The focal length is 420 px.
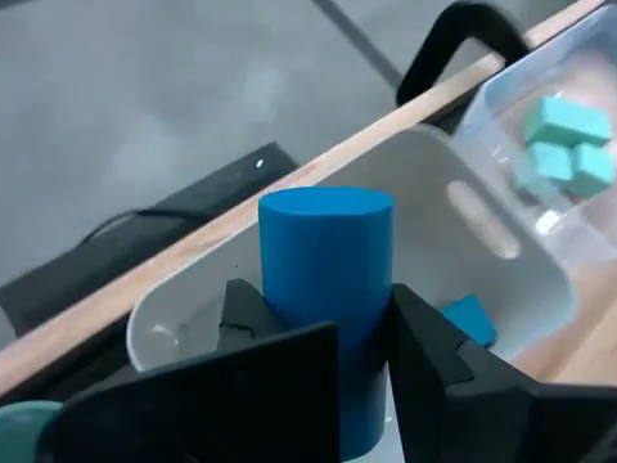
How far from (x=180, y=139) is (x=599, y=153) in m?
1.123

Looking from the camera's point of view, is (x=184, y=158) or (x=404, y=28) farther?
(x=404, y=28)

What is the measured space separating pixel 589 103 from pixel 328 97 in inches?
42.33

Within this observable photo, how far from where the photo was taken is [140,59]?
4.357ft

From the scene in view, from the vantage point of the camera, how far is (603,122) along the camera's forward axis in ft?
1.061

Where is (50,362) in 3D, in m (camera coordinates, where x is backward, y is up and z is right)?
(-0.234, -0.070, -0.138)

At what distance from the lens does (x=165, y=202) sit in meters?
0.640

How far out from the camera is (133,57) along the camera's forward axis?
4.358 feet

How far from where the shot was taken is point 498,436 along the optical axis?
42mm

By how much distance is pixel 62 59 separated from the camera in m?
1.285

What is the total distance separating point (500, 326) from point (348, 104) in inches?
48.10

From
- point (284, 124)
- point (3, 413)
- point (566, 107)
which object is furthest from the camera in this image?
point (284, 124)

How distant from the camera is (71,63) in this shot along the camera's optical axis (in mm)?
1286

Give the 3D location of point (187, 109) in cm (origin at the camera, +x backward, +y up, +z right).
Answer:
(-128.2, 36.4, -36.0)

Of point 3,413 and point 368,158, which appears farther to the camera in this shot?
point 368,158

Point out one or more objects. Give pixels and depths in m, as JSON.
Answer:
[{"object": "blue cylinder block", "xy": [324, 278], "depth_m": 0.081}]

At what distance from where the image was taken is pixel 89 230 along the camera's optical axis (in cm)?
110.5

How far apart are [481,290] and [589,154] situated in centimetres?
15.5
